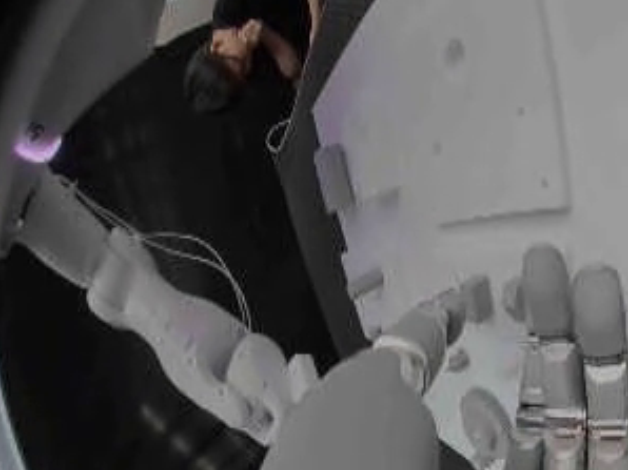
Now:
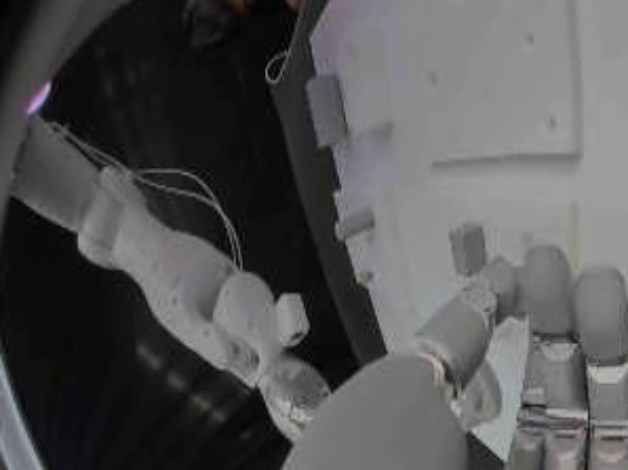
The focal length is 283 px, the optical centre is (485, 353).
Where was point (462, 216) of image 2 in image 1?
[469, 270]
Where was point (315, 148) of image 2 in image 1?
[321, 214]
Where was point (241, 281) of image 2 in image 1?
[254, 343]
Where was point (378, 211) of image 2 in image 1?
[387, 271]
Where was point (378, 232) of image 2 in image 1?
[387, 291]
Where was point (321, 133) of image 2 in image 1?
[328, 200]
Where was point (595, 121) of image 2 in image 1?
[580, 176]
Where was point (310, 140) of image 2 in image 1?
[316, 206]
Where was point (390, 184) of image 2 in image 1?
[398, 245]
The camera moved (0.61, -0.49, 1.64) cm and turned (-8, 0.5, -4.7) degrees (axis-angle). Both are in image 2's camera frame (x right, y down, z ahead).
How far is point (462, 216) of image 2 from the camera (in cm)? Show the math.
Same point in image 1: (469, 270)
Lens distortion: too large to triangulate
Depth ≈ 17.1 cm
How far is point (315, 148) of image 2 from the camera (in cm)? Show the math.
Same point in image 1: (321, 214)
Lens distortion: too large to triangulate
Depth ≈ 35.0 cm
